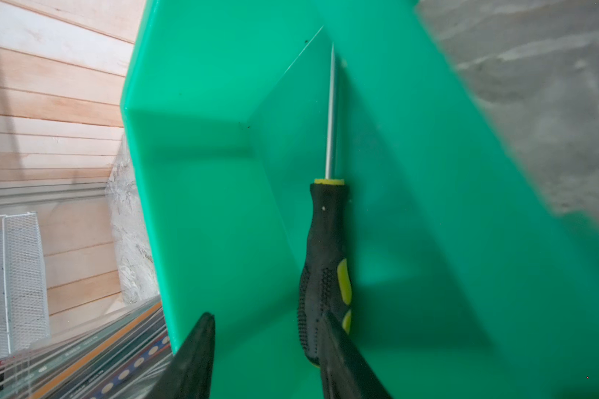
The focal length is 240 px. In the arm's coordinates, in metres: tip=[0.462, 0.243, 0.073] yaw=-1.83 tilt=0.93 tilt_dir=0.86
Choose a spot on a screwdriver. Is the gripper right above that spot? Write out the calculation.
Screwdriver: at (324, 280)
Spot straight below the gripper: (309, 299)
Gap right in the picture: about 0.006 m
Gap up in the picture: about 0.009 m
Picture right, in the arm's axes = (cos(yaw), sin(yaw)) = (cos(-1.83), sin(-1.83)) = (-0.256, -0.967)
Picture up, in the arm's axes = (-sin(yaw), cos(yaw)) = (0.967, -0.256)
Move = gap right * picture right + gap up * picture up = 0.006 * (-0.256, -0.967) + 0.009 * (0.967, -0.256) = (0.007, -0.008) m
Goal = tip + move = (0.462, 0.243) + (0.007, -0.008) = (0.469, 0.235) m
Length of the move = sqrt(0.007^2 + (-0.008)^2) = 0.011 m
Lined up (within 0.02 m)? 0.011 < 0.02, so yes
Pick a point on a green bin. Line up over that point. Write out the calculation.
Green bin: at (461, 342)
Spot straight below the gripper: (309, 299)
Gap right in the picture: about 0.051 m
Gap up in the picture: about -0.004 m
Picture right, in the arm's axes = (cos(yaw), sin(yaw)) = (cos(-1.83), sin(-1.83)) = (-0.256, -0.967)
Picture up, in the arm's axes = (-sin(yaw), cos(yaw)) = (0.967, -0.256)
Move = gap right * picture right + gap up * picture up = 0.051 * (-0.256, -0.967) + (-0.004) * (0.967, -0.256) = (-0.017, -0.048) m
Goal = tip + move = (0.462, 0.243) + (-0.017, -0.048) = (0.445, 0.195) m
Length of the move = sqrt((-0.017)^2 + (-0.048)^2) = 0.051 m
Lined up to begin with (within 0.02 m)? 0.051 >= 0.02, so no
